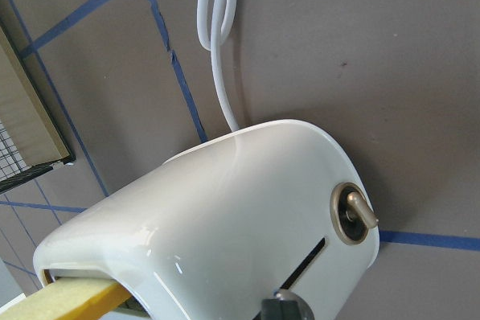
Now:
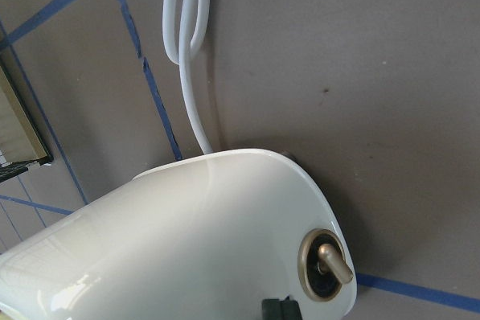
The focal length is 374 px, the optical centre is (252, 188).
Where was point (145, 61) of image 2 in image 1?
[174, 54]
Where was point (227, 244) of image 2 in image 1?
[271, 193]
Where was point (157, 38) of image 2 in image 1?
[185, 31]
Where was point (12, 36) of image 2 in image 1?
[38, 42]
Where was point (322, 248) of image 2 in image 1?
[350, 195]
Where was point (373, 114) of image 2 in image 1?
[387, 80]
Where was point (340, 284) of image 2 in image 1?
[367, 229]
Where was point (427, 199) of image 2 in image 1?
[437, 152]
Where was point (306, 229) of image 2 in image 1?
[334, 183]
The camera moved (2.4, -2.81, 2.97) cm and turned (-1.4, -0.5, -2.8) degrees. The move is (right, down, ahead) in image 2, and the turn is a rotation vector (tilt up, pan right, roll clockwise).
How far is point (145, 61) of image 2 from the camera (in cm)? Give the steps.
Same point in image 1: (174, 54)
Lens distortion: small
Without the rotation = (174, 54) rotated by (1.4, 0.5, 2.8) degrees = (184, 40)
Disparity in x = 184 − 145 = 39 px
Pixels from centre = 184 − 252 = -68 px
Depth = (focal length × move right − pixels from centre × move ahead) / disparity = (374 × 2.4 − (-68) × 2.97) / 39 = (897.6 − (-201.96)) / 39 = 1099.56 / 39 = 28.2 cm
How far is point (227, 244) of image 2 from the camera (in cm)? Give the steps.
Same point in image 1: (271, 193)
Lens distortion: small
Without the rotation = (271, 193) rotated by (1.4, 0.5, 2.8) degrees = (274, 185)
Disparity in y = 185 − 244 = -59 px
Pixels from centre = 185 − 188 = -3 px
Depth = (focal length × move down − pixels from centre × move ahead) / disparity = (374 × (-2.81) − (-3) × 2.97) / (-59) = (-1050.94 − (-8.91)) / (-59) = -1042.03 / (-59) = 17.7 cm
